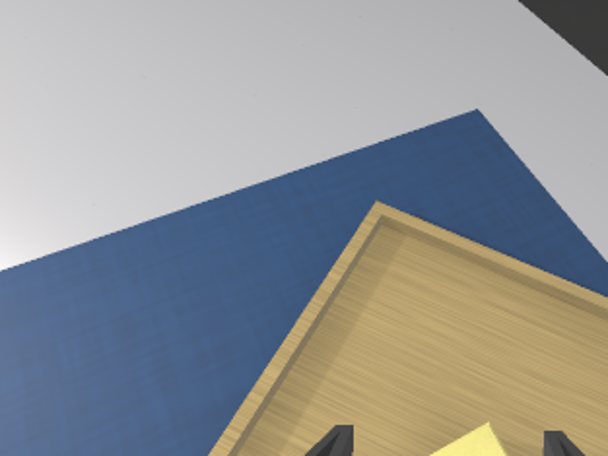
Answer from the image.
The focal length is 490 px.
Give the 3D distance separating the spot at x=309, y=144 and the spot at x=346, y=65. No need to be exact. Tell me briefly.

Roughly 8 centimeters.

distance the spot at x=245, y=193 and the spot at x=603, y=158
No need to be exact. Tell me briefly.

~22 centimeters

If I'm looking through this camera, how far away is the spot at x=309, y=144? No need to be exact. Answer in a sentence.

The camera is 31 centimeters from the spot at x=309, y=144.

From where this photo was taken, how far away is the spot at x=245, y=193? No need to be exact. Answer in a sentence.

I'd say 29 centimeters.

